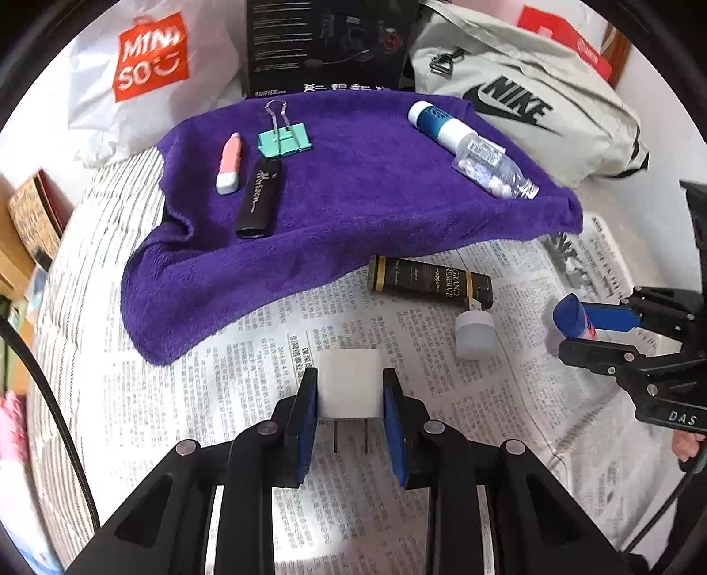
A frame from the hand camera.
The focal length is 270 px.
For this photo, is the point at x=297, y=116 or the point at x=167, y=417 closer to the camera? the point at x=167, y=417
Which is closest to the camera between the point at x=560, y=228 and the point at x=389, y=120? the point at x=560, y=228
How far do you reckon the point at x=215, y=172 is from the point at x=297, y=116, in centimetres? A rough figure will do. 11 centimetres
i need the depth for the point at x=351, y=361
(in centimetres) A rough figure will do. 11 centimetres
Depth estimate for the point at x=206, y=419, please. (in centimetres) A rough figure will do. 11 centimetres
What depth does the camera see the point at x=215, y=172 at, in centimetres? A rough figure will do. 19 centimetres
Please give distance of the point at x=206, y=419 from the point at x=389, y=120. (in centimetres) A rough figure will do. 32 centimetres
